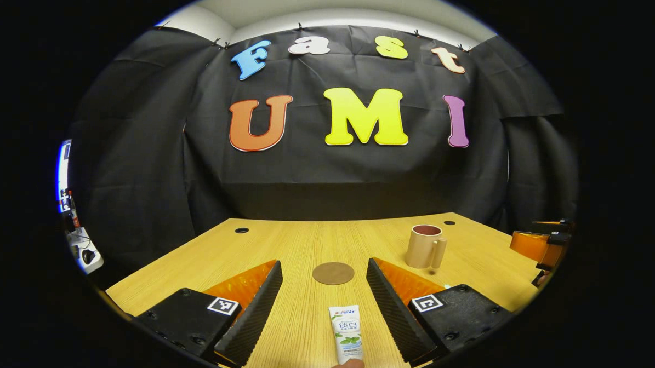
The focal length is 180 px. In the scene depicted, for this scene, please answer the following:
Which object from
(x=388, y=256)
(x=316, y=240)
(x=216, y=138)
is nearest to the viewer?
(x=388, y=256)

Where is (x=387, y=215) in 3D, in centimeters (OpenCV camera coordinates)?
(24.7, 14.5, 68.1)

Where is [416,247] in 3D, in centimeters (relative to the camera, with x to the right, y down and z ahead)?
(19.1, 15.0, 31.5)

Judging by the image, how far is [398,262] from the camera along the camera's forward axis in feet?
1.160

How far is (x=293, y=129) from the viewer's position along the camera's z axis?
0.654 metres

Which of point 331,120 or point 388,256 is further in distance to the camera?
point 331,120

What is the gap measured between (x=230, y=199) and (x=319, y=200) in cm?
38.4

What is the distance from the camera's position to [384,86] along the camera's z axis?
633 mm

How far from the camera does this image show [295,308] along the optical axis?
0.212 m

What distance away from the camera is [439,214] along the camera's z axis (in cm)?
67.7

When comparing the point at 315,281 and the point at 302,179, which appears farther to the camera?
the point at 302,179

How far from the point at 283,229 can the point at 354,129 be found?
0.502 m

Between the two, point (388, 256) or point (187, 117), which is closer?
point (388, 256)

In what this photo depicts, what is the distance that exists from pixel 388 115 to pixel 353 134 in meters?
0.179

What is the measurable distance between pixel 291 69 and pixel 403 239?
0.918 meters

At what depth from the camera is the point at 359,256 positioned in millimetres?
405

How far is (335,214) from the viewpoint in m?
0.683

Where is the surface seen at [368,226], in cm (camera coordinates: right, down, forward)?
(15.3, 17.9, 61.6)

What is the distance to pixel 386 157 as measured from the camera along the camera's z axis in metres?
0.649

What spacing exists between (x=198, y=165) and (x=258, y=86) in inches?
19.37

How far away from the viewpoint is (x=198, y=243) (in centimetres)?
40.5

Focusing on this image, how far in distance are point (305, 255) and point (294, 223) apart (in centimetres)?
26.3

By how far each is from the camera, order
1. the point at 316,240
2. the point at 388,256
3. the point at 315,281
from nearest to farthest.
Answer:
the point at 315,281 → the point at 388,256 → the point at 316,240
